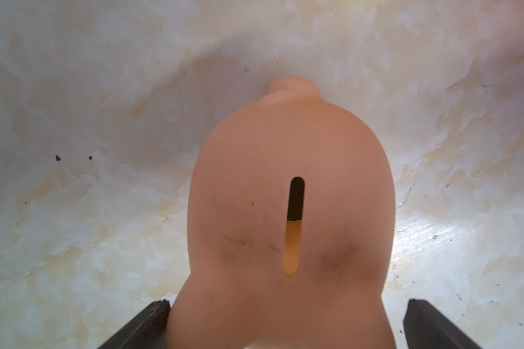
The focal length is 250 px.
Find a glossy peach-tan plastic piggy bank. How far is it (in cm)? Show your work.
Position in the image: (254, 176)
Edges: (187, 213), (392, 246)
Apparent size = sqrt((392 - 187)^2 + (246 - 213)^2) = 208 px
Real size ≈ 7.9 cm
Distance from the camera = focal length * real size / apparent size = 250 * 7.9 / 208 = 9.5 cm
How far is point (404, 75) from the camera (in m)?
0.177
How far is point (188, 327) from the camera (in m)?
0.082
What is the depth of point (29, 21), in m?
0.181
